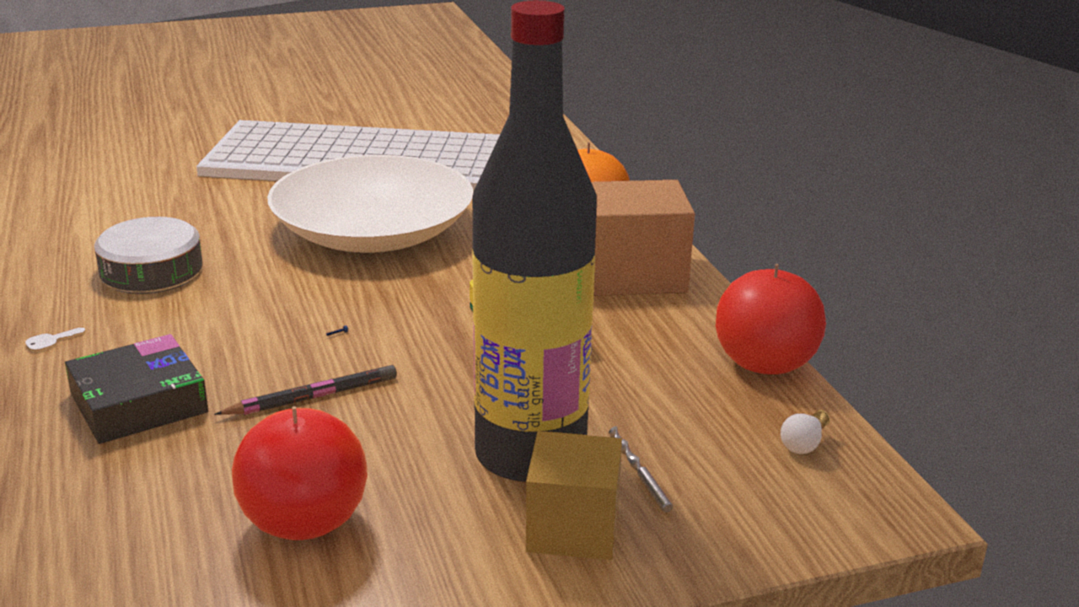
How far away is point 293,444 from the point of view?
72.1cm

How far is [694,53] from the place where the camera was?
406.8 cm

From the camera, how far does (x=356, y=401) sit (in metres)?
0.89

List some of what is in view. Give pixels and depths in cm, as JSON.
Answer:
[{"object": "cube", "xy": [573, 495], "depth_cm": 72.4}, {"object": "bottle", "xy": [532, 260], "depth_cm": 73.4}]

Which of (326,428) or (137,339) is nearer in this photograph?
(326,428)

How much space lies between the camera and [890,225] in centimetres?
291.1

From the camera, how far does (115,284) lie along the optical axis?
102.3 cm

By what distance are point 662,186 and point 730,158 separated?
2258mm

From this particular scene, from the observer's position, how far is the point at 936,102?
368.2 centimetres

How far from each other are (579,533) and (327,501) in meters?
0.15

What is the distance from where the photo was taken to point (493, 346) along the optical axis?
77.2 centimetres

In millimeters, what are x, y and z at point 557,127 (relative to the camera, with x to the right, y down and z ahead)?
(10, -102, 722)

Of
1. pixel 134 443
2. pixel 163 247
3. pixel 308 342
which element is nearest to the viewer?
pixel 134 443

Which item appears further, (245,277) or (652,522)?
(245,277)

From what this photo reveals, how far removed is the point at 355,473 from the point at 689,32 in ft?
12.29

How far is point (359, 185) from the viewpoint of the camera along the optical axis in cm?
119.3

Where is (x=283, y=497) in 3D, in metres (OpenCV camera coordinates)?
(-0.147, 0.111, 0.714)

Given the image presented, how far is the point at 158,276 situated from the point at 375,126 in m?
0.42
